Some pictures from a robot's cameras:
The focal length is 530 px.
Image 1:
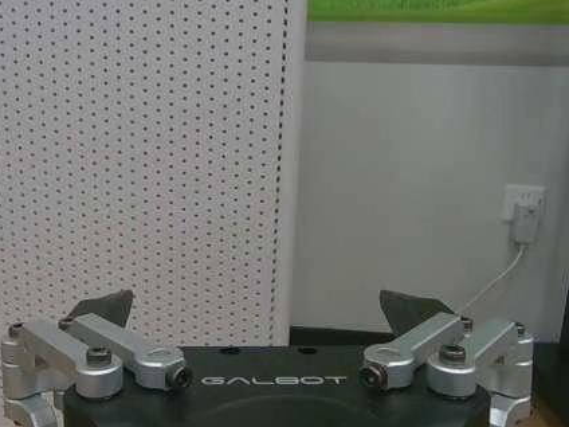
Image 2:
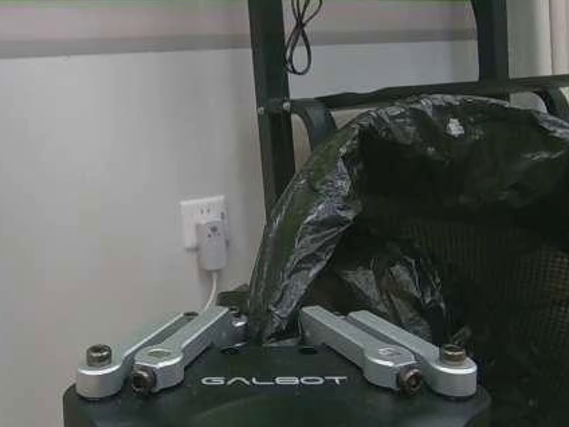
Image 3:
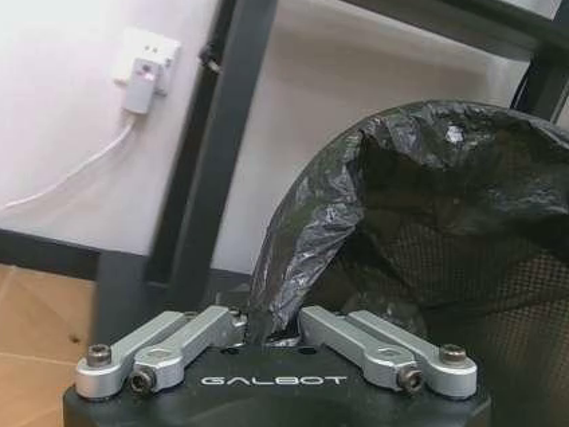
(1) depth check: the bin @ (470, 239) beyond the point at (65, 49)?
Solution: No.
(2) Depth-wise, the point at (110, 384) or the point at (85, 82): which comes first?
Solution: The point at (110, 384).
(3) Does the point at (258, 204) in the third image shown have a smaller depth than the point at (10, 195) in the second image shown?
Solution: No.
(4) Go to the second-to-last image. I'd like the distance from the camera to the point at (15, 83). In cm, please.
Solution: 74.5 centimetres.
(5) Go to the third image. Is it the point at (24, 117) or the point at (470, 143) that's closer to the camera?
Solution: The point at (470, 143).
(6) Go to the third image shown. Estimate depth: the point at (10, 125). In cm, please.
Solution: 78.3 centimetres.
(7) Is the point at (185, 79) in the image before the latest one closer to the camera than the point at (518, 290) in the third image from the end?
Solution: Yes.
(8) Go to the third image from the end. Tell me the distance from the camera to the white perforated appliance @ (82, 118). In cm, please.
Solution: 65.6 centimetres.
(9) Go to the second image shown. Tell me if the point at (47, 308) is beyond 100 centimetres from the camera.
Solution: No.
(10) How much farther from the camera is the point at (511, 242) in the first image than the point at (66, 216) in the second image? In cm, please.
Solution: 44.2 centimetres.
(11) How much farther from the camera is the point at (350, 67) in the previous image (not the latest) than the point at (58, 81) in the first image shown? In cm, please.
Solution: 39.7 centimetres.
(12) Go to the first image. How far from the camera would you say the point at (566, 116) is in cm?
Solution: 117.2 centimetres.
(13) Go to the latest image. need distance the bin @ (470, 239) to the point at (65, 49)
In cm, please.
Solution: 70.5 centimetres.
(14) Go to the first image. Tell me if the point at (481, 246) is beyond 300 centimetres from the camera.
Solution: No.
